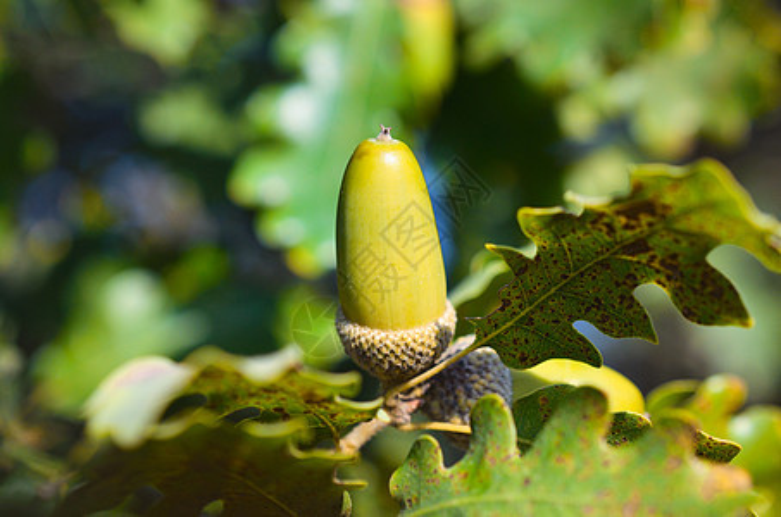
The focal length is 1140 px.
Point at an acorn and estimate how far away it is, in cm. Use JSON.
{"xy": [388, 264], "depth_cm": 14.9}
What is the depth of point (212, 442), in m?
0.137
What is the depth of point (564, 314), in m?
0.152
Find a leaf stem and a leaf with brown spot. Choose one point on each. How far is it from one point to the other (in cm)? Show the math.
Leaf stem: at (437, 428), depth ≈ 15.8 cm
Leaf with brown spot: at (628, 261), depth ≈ 14.4 cm
Offset across the image ≈ 3.3 cm
Depth offset = 15.8 − 14.4 = 1.4 cm
Total distance = √(offset across the image² + depth offset²) = √(3.3² + 1.4²) = 3.6 cm
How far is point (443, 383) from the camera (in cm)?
16.7
